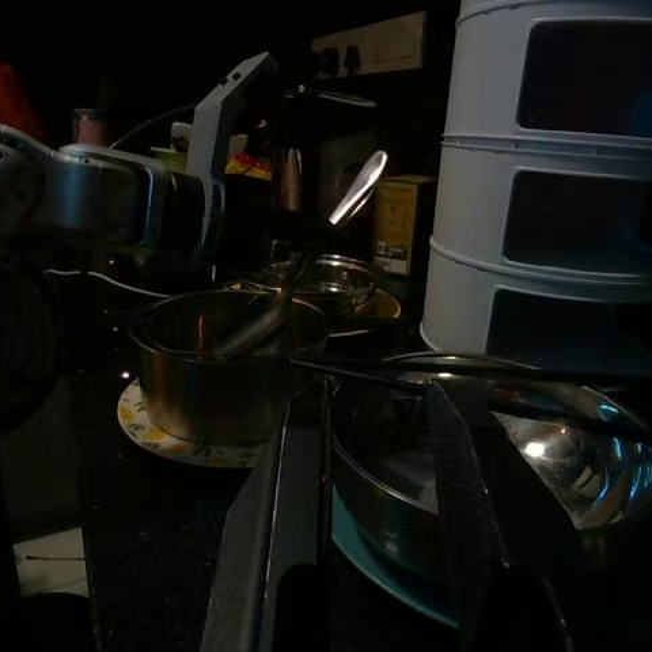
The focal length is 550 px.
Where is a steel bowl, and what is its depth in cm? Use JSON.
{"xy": [207, 401], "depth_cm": 36.9}
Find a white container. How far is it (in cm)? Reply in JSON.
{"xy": [488, 227], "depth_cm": 47.3}
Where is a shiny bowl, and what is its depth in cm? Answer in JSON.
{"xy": [345, 299], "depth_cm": 59.4}
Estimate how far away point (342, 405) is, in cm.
32.5
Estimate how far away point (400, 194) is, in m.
0.811
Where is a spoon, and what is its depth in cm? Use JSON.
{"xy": [258, 322], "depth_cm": 42.0}
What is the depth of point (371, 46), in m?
0.948
